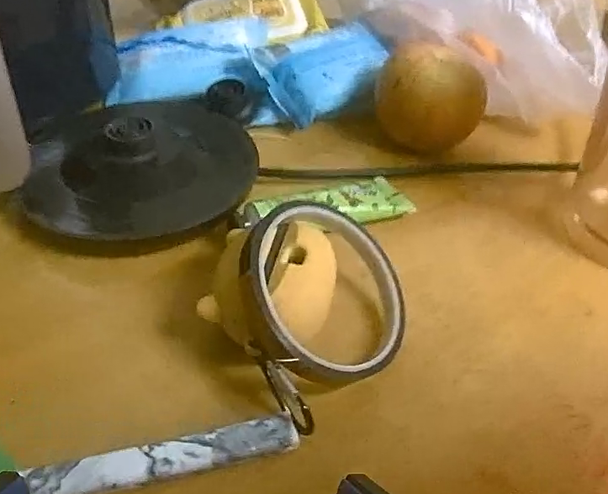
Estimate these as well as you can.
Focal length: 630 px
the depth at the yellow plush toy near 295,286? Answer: Approximately 26.7 cm.
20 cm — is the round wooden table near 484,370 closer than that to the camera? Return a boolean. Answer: False
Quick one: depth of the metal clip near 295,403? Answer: 25.0 cm from the camera.
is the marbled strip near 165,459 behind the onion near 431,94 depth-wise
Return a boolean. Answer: False
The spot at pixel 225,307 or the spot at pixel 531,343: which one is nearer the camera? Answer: Should be the spot at pixel 225,307.
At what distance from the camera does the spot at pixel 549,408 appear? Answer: 28.0 cm from the camera.
